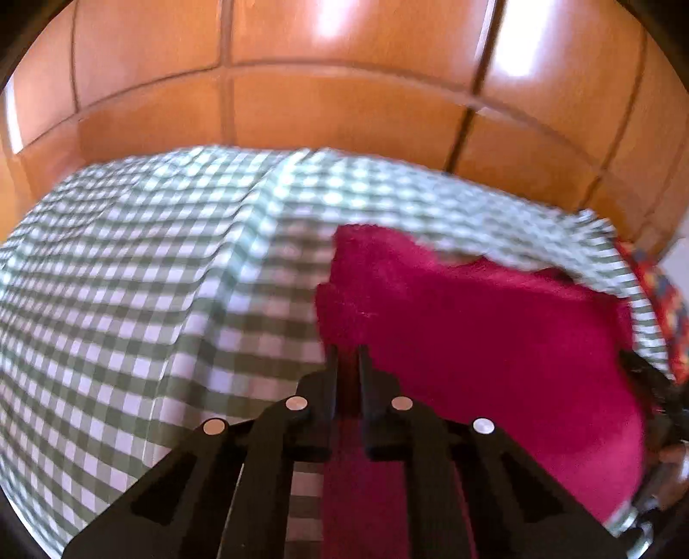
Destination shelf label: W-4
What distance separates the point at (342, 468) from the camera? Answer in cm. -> 9.9
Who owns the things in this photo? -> Can't tell from the photo.
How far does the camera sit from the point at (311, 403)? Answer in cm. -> 7.4
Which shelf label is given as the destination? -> The destination shelf label is W-4.
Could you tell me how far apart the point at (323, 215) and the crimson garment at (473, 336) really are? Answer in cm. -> 18.9
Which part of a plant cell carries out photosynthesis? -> The chloroplast.
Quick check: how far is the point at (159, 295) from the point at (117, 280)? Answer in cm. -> 6.3
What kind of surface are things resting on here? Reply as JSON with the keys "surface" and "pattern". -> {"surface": "bed", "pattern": "checked"}
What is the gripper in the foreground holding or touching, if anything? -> Apparently a piece of red fabric.
